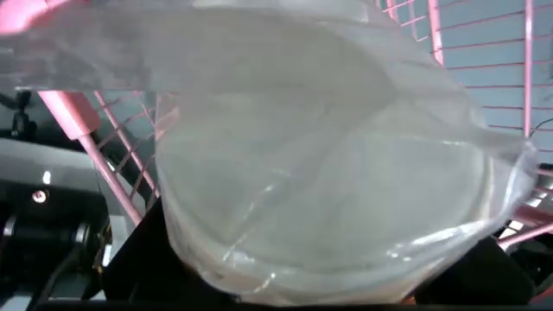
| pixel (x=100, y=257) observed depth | 80 cm |
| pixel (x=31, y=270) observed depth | 72 cm |
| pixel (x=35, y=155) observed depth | 61 cm |
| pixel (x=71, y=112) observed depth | 17 cm |
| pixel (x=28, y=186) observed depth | 63 cm |
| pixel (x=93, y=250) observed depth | 79 cm |
